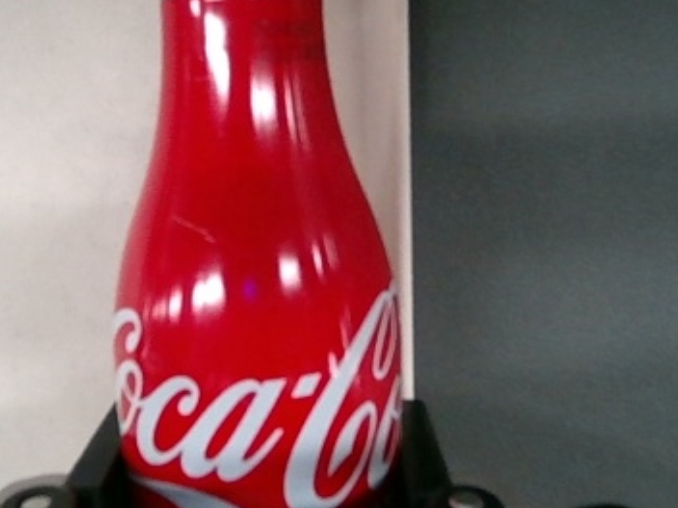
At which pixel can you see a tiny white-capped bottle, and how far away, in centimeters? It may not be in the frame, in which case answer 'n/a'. n/a
Where in the image can you see the red coke bottle? It may not be in the frame, in which case answer 'n/a'. (255, 299)
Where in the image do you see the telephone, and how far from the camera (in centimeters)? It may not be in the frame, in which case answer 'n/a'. n/a
